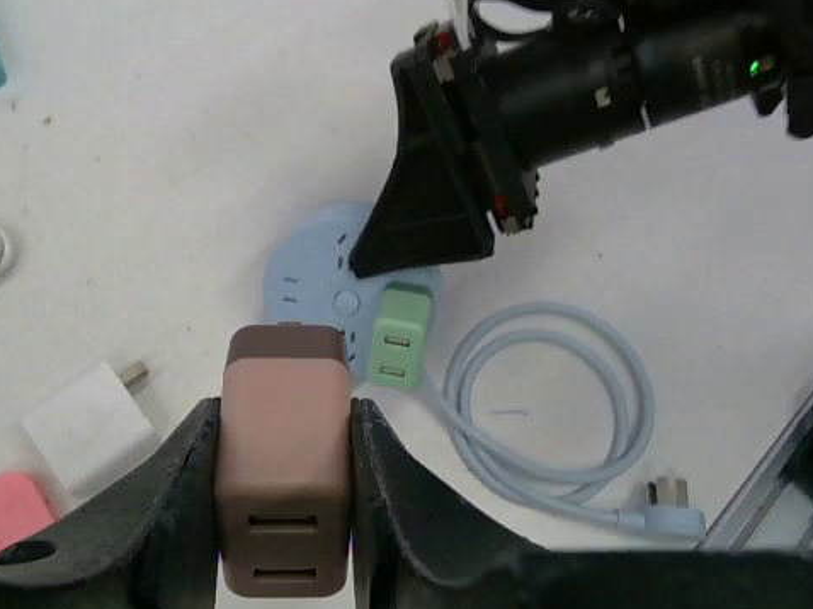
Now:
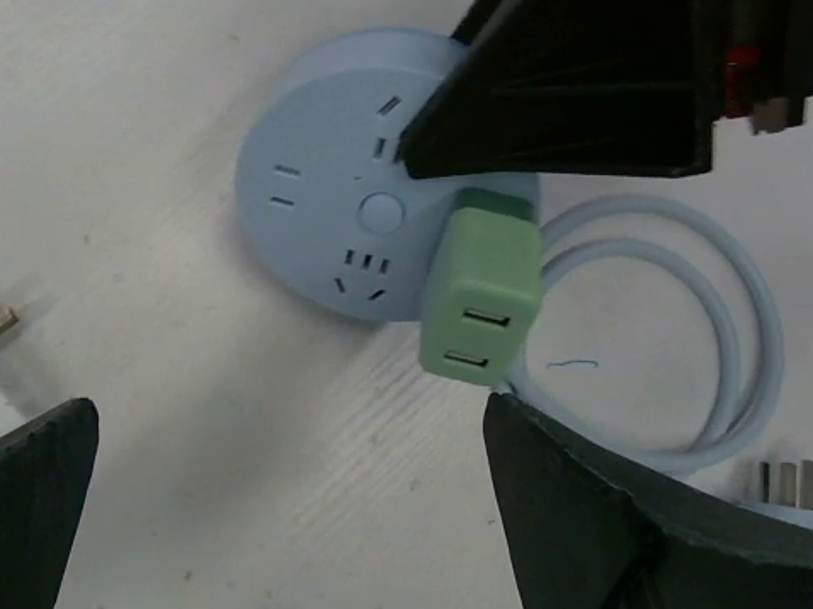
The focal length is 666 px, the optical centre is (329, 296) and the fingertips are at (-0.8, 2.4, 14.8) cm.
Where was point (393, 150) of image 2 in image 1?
[347, 264]
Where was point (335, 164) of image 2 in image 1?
[317, 275]
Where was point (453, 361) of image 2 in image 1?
[386, 375]
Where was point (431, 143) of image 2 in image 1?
[365, 257]
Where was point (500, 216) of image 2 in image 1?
[407, 292]
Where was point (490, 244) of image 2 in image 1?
[397, 302]
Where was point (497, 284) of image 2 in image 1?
[399, 320]
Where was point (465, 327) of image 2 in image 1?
[387, 350]
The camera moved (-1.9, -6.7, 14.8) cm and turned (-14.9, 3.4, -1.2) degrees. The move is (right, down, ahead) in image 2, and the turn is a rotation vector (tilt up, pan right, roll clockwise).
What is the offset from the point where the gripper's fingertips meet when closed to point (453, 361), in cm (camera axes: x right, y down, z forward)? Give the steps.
Same point in image 1: (386, 375)
Lens distortion: small
Without the rotation = (386, 375) rotated by (14.9, -3.4, 1.2) degrees = (346, 202)
Disparity in y = 202 - 361 = -159 px
Pixels from centre = 202 - 296 = -94 px
Depth = (focal length * move down - pixels from centre * move ahead) / disparity = (666 * (-6.7) - (-94) * 14.8) / (-159) = (-4462.2 - (-1391.2)) / (-159) = -3071 / (-159) = 19.3 cm
Right of the camera = (x - centre x) * depth / focal length = (453 - 329) * 19.3 / 666 = 3.6 cm
Down from the camera = (y - centre y) * depth / focal length = (361 - 296) * 19.3 / 666 = 1.9 cm
From the fingertips = (right, down, depth) - fingertips = (3.6, 1.9, 19.3) - (-0.8, 2.4, 14.8) = (4.4, -0.5, 4.5) cm
Would closing now pinch that exact spot? no
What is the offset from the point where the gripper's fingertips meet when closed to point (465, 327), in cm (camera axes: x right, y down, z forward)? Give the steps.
Same point in image 1: (387, 350)
Lens distortion: small
Without the rotation = (387, 350) rotated by (14.9, -3.4, 1.2) degrees = (348, 176)
Disparity in y = 176 - 327 = -151 px
Pixels from centre = 176 - 296 = -120 px
Depth = (focal length * move down - pixels from centre * move ahead) / disparity = (666 * (-6.7) - (-120) * 14.8) / (-151) = (-4462.2 - (-1776)) / (-151) = -2686.2 / (-151) = 17.8 cm
Right of the camera = (x - centre x) * depth / focal length = (465 - 329) * 17.8 / 666 = 3.6 cm
Down from the camera = (y - centre y) * depth / focal length = (327 - 296) * 17.8 / 666 = 0.8 cm
From the fingertips = (right, down, depth) - fingertips = (3.6, 0.8, 17.8) - (-0.8, 2.4, 14.8) = (4.4, -1.6, 3.0) cm
Would closing now pinch that exact spot? no
